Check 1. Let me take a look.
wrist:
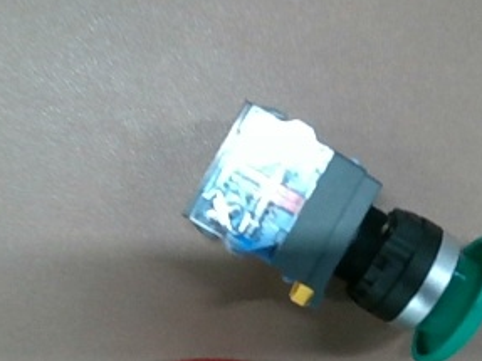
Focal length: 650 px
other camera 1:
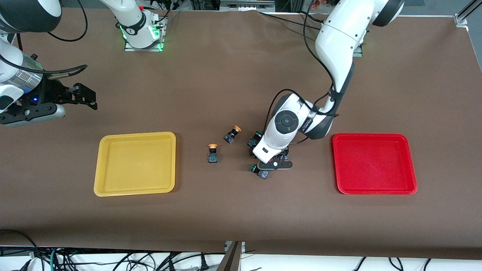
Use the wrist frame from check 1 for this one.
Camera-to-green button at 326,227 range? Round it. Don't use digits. Sixteen centimetres
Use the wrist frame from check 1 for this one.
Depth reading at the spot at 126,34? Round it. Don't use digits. Nineteen centimetres
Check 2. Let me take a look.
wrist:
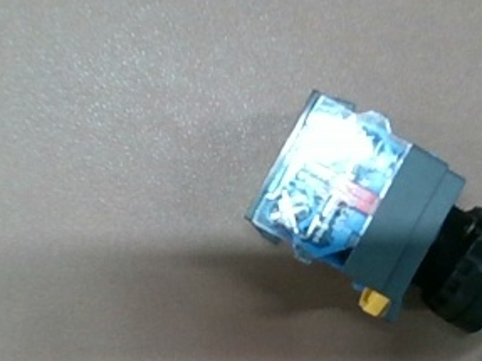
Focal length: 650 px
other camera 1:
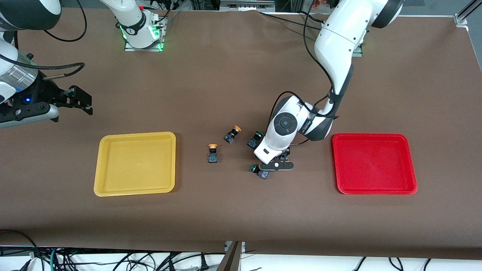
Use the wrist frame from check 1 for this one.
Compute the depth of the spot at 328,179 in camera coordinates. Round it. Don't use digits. Sixteen centimetres
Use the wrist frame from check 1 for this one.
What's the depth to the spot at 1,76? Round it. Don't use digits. Nineteen centimetres
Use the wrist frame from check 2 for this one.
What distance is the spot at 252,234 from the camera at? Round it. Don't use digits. Seventeen centimetres
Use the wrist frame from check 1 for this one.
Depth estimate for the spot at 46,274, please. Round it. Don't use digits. Nineteen centimetres
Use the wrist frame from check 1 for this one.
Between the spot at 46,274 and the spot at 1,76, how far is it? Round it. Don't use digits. Six centimetres
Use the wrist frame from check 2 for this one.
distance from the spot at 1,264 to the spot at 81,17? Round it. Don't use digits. Seven centimetres
